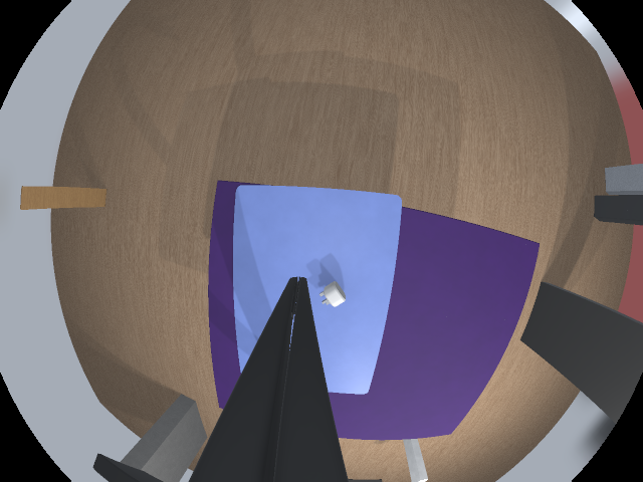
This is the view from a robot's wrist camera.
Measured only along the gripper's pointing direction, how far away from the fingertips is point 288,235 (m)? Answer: 0.310 m in the pointing direction.
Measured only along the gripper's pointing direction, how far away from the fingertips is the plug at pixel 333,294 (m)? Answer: 0.225 m in the pointing direction.
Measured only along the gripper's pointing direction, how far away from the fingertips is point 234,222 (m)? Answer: 0.332 m in the pointing direction.
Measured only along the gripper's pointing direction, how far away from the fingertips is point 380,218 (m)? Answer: 0.305 m in the pointing direction.
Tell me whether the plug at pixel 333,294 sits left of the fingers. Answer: No.
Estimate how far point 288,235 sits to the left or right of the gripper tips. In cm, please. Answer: Close to 5.3 cm left.
